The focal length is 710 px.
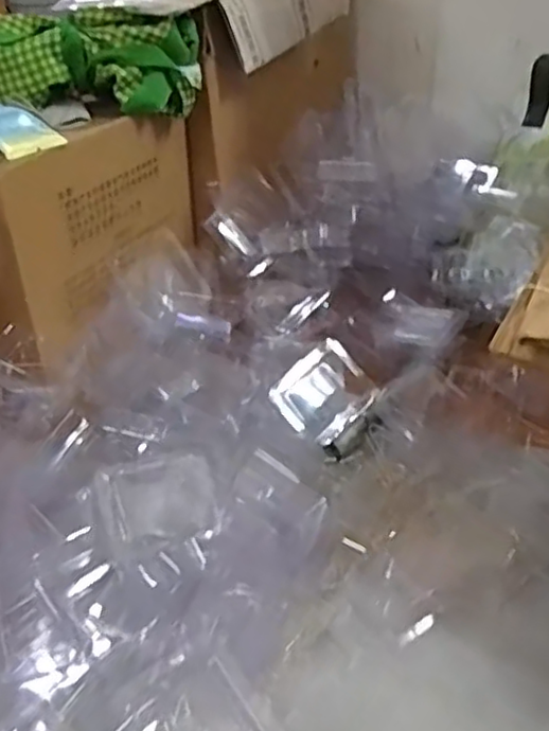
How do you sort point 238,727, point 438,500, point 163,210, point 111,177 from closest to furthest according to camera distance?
point 238,727, point 438,500, point 111,177, point 163,210

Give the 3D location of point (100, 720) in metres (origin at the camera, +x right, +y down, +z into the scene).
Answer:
(-0.108, 0.218, 0.448)

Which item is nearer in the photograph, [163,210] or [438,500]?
[438,500]

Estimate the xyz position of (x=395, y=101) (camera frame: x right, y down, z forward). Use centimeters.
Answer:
(17.1, -37.6, 100.1)

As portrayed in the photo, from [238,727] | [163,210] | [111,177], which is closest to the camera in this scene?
[238,727]

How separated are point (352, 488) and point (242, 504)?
105 millimetres

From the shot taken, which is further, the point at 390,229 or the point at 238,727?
the point at 390,229

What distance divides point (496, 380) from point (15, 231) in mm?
497

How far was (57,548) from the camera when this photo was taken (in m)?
0.533

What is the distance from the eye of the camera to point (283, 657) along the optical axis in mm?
492

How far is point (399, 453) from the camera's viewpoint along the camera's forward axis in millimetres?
658

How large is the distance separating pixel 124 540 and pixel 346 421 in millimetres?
236

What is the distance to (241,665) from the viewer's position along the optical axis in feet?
1.583

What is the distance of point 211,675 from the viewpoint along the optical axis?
47.5cm

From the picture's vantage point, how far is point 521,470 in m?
0.640

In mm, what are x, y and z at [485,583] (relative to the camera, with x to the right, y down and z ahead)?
(155, 159, 547)

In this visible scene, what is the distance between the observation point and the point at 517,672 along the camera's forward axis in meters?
0.491

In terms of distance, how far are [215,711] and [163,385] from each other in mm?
292

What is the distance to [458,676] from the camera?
48.8cm

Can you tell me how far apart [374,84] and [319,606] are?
75.7 centimetres

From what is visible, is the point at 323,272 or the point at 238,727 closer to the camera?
the point at 238,727

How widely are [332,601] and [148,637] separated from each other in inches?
5.19

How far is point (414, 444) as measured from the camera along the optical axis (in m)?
0.664
